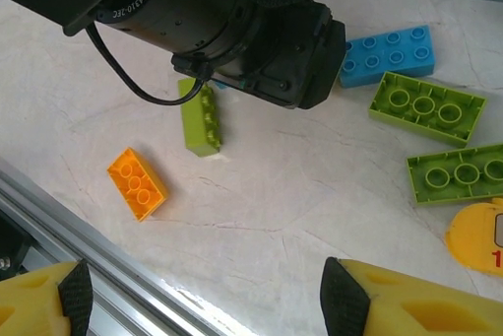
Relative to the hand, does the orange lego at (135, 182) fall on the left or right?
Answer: left
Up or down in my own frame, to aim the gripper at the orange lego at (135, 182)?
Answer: down
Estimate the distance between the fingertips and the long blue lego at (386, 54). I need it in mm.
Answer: 250 mm
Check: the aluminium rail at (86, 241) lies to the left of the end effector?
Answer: yes
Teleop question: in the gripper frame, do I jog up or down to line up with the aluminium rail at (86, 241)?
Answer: down
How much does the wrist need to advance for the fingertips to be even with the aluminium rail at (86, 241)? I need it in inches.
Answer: 8.8 in
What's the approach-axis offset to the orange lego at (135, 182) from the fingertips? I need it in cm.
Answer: 22.5 cm
